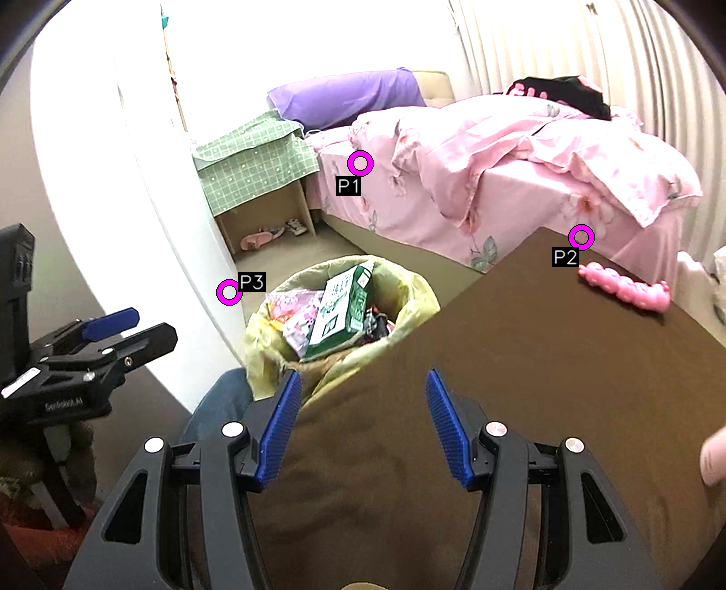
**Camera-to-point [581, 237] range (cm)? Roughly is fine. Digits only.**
36

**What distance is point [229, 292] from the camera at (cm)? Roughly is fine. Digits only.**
111

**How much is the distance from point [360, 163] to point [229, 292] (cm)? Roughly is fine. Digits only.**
76

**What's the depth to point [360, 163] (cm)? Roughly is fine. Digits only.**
99

